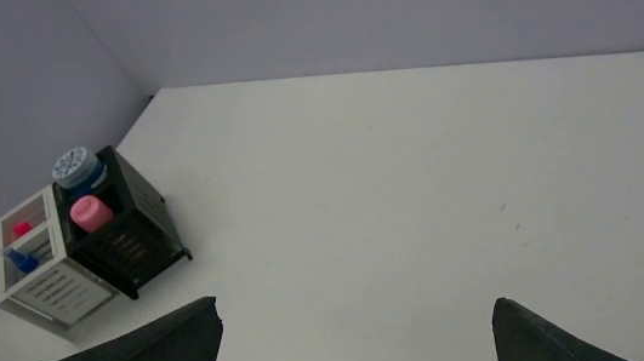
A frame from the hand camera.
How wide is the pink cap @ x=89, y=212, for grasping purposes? Looks like 4.3 cm.
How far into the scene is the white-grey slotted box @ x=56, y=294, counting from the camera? That's 65.0 cm.
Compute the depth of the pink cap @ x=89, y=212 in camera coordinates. Estimated at 62.2 cm.
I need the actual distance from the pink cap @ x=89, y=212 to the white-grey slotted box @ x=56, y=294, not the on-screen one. 13.1 cm
